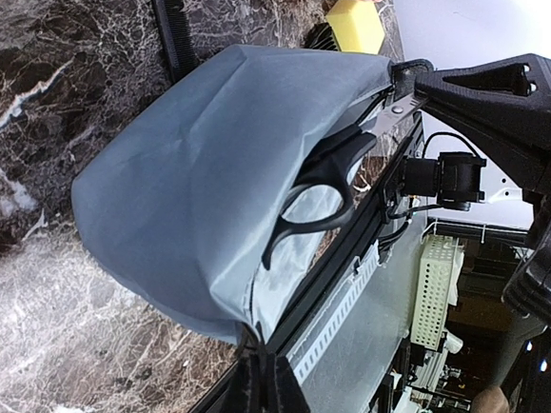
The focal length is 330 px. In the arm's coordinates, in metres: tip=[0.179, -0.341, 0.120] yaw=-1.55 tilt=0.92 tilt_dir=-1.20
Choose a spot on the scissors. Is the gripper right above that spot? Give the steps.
Scissors: at (328, 164)
Going straight down, the gripper lands at: (109, 282)
Offset right in the picture ≈ 0.047 m
Offset up in the picture ≈ 0.061 m
Picture right, in the arm's axes = (cos(yaw), sin(yaw)) = (cos(-1.55), sin(-1.55)) = (0.021, -1.000)
Picture up, in the arm's axes = (-sin(yaw), cos(yaw)) = (1.000, 0.021)
Move = offset right × picture right + offset up × picture up = 0.047 × (0.021, -1.000) + 0.061 × (1.000, 0.021) = (0.062, -0.046) m
Target = tip + move = (0.179, -0.341) + (0.062, -0.046) = (0.241, -0.387) m
Distance to move = √(0.062² + (-0.046)²) = 0.077 m
Lined up (within 0.02 m)? 0.077 ≥ 0.02, so no
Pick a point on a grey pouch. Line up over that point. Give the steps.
Grey pouch: at (176, 205)
Going straight down, the gripper lands at: (109, 282)
Offset right in the picture ≈ -0.002 m
Offset up in the picture ≈ 0.050 m
Picture right, in the arm's axes = (cos(yaw), sin(yaw)) = (cos(-1.55), sin(-1.55)) = (0.021, -1.000)
Picture up, in the arm's axes = (-sin(yaw), cos(yaw)) = (1.000, 0.021)
Move = offset right × picture right + offset up × picture up = -0.002 × (0.021, -1.000) + 0.050 × (1.000, 0.021) = (0.050, 0.003) m
Target = tip + move = (0.179, -0.341) + (0.050, 0.003) = (0.229, -0.338) m
Distance to move = √(0.050² + 0.003²) = 0.050 m
Lined up before moving (within 0.02 m)? 0.050 ≥ 0.02, so no
